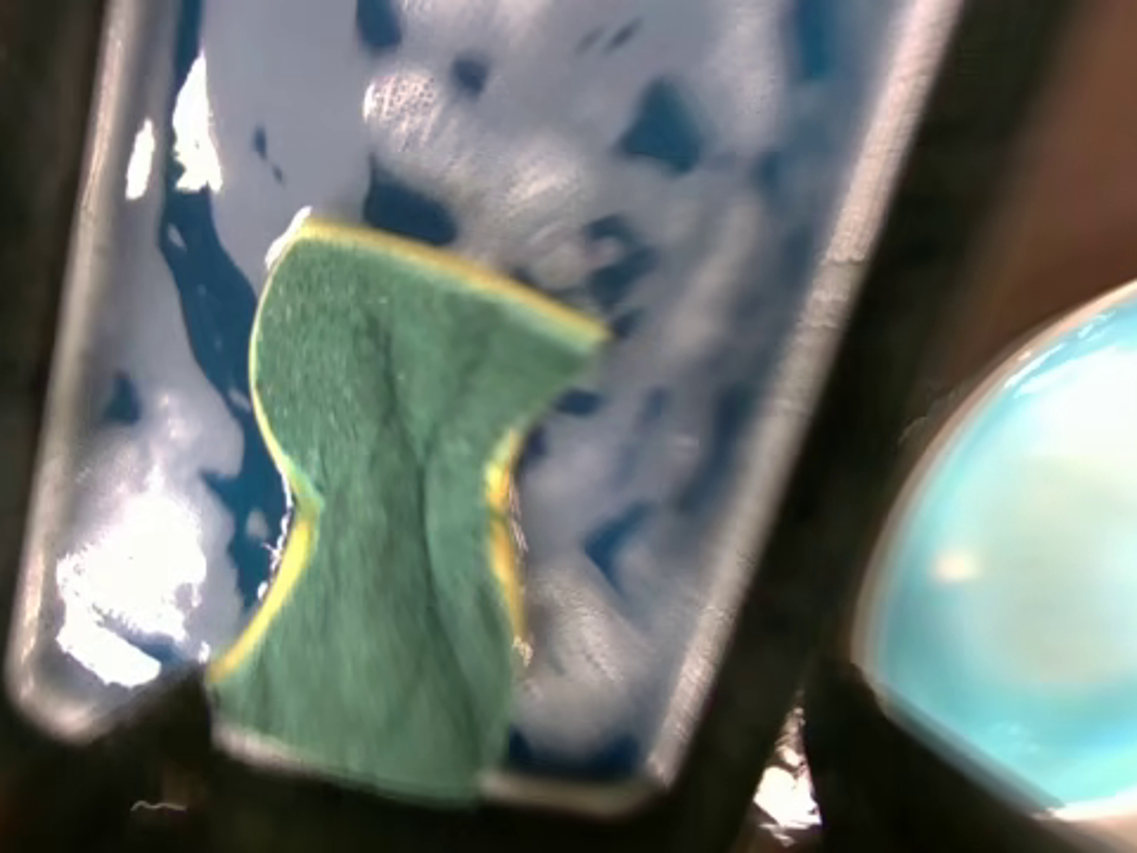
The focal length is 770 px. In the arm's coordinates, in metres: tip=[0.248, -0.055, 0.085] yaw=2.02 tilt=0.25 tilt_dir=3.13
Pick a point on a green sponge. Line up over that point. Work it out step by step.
Green sponge: at (392, 522)
Spot straight below the gripper: (469, 512)
Gap right in the image ≈ -0.017 m
Gap up in the image ≈ -0.002 m
Image right, in the arm's axes = (cos(yaw), sin(yaw)) = (cos(2.02), sin(2.02)) = (-0.434, 0.901)
Image up, in the arm's axes = (-sin(yaw), cos(yaw)) = (-0.901, -0.434)
Move = gap right × image right + gap up × image up = -0.017 × (-0.434, 0.901) + (-0.002) × (-0.901, -0.434) = (0.009, -0.014) m
New position = tip + move = (0.248, -0.055) + (0.009, -0.014) = (0.257, -0.069) m
Distance to move = √(0.009² + (-0.014)²) = 0.017 m
Lined up before moving (within 0.02 m)? 0.017 < 0.02, so yes
